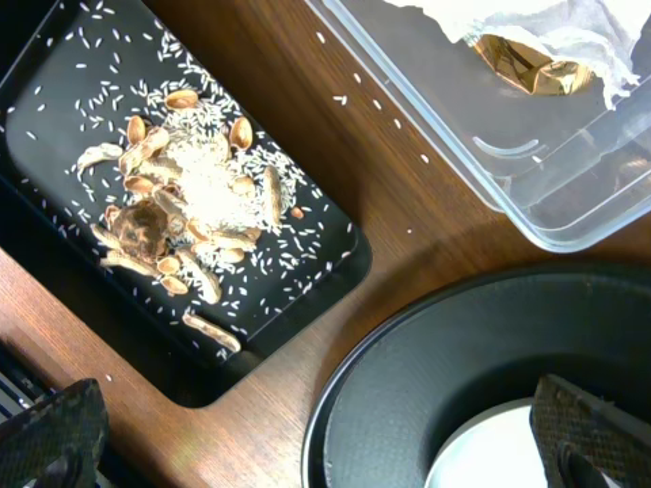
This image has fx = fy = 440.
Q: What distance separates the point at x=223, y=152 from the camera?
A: The distance from the camera to the point at x=223, y=152 is 294 mm.
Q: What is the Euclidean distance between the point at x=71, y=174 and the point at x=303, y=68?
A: From the point at x=71, y=174 to the point at x=303, y=68 it is 183 mm.
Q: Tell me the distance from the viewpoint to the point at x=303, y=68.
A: The distance from the camera to the point at x=303, y=68 is 278 mm.
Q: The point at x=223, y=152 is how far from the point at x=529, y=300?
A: The distance separating the point at x=529, y=300 and the point at x=223, y=152 is roughly 232 mm.
